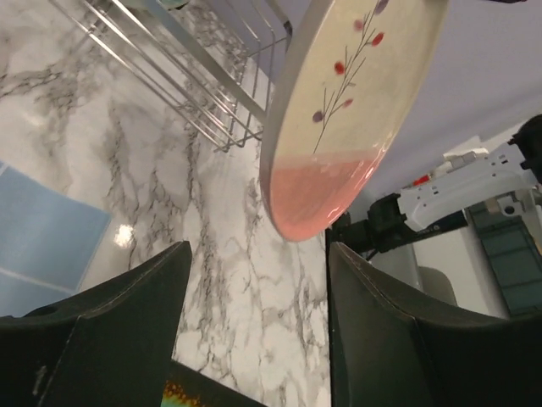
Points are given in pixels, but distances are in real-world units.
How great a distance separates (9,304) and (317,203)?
21.7cm

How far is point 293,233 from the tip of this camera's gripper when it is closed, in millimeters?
80

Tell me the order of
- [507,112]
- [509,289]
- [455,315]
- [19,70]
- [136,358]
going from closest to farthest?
[455,315] < [136,358] < [19,70] < [507,112] < [509,289]

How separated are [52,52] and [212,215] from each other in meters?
0.227

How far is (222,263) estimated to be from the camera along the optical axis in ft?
1.280

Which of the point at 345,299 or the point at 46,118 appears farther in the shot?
the point at 46,118

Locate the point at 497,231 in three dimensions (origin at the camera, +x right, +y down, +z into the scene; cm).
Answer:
(154.7, 16.2, 226.5)

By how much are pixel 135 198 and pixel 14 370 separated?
289 mm

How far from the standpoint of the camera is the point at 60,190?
26.9 cm

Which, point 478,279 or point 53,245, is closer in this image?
point 53,245

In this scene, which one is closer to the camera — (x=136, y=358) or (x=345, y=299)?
(x=136, y=358)

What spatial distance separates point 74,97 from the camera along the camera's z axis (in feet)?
1.019

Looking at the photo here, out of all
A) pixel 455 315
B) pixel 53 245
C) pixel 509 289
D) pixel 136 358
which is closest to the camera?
pixel 455 315

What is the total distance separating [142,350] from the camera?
0.313 ft

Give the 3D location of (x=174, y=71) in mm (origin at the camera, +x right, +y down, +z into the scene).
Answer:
(-135, -184, 448)

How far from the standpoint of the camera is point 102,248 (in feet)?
0.918

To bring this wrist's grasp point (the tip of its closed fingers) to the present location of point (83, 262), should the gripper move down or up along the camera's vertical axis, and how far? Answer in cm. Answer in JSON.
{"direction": "down", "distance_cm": 2.4}

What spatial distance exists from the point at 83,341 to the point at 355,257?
87 millimetres

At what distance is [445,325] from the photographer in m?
0.049

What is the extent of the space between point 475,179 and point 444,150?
0.424 meters

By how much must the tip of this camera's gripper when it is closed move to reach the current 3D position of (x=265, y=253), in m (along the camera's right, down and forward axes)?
(-0.005, 0.046, 0.318)

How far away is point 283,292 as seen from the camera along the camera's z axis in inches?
18.43

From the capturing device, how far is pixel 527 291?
2080 mm

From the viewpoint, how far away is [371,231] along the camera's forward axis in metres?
0.636

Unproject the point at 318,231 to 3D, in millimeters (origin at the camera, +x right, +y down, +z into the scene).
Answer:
(35, 19, 264)

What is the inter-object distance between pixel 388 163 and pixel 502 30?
1.244 ft

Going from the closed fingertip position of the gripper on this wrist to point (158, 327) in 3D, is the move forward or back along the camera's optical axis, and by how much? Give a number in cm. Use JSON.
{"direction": "back", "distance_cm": 4.1}
